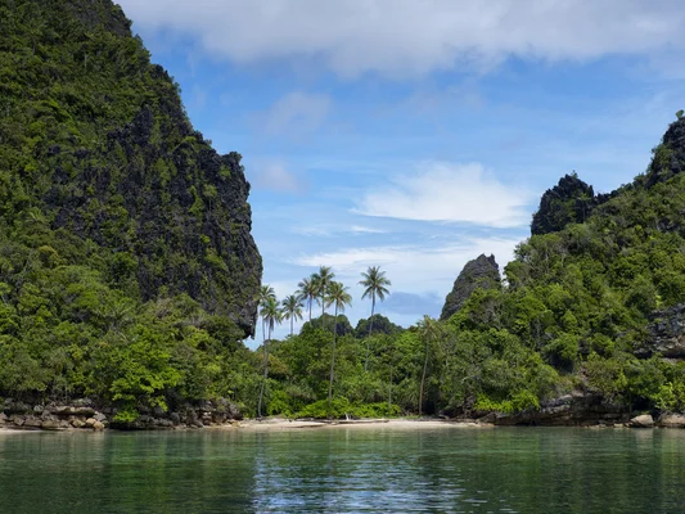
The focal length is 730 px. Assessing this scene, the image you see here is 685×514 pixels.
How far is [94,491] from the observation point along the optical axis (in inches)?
1115

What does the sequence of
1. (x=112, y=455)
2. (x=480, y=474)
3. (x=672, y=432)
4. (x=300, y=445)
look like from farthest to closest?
(x=672, y=432)
(x=300, y=445)
(x=112, y=455)
(x=480, y=474)

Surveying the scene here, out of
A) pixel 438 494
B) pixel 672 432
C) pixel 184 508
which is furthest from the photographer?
pixel 672 432

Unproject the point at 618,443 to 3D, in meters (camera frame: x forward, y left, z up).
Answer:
(56.81, -21.50, -14.56)

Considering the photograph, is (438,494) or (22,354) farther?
(22,354)

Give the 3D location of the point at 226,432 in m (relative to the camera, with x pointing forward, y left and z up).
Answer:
(77.84, 12.35, -18.74)

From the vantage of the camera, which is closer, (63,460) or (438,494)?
(438,494)

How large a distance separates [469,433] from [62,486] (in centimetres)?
5240

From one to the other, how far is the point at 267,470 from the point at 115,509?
45.9 feet

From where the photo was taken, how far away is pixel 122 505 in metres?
24.9

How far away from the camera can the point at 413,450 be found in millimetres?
51950

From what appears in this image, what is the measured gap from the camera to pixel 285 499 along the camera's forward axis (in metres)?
27.1

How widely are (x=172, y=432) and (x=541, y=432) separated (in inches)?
1534

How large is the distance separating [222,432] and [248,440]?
591 inches

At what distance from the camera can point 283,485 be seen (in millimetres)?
31461

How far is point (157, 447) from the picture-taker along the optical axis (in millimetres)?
52401

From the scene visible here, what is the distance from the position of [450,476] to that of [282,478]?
809cm

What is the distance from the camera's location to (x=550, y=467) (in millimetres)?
38622

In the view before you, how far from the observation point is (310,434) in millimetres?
73302

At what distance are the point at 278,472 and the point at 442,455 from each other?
14.4 meters

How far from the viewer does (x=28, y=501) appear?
25361mm

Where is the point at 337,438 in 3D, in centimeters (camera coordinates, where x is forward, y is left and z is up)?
(6606, 47, -1648)

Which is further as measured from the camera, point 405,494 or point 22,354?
point 22,354
